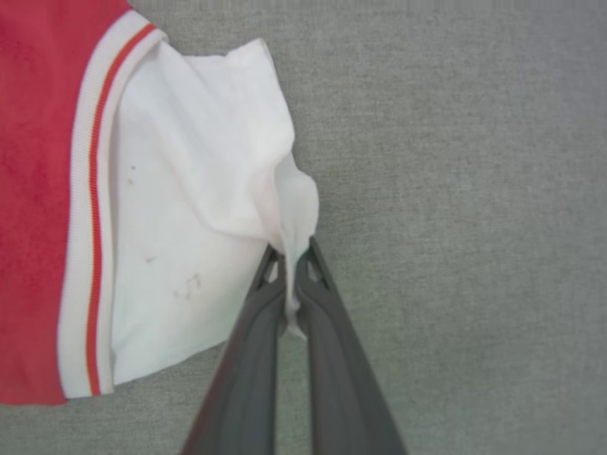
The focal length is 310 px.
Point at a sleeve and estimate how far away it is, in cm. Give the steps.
Location: (187, 208)
Opposite edges: (214, 345), (215, 55)
Span in the image = √((215 − 214)² + (345 − 55)²) = 290 px
Physical span ≈ 12.4 cm
Depth = focal length × physical span ÷ span in the image = 310 × 12.4 ÷ 290 = 13.3 cm
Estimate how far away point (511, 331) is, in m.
0.14
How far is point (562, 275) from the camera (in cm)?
14.6
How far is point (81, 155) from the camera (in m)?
0.12
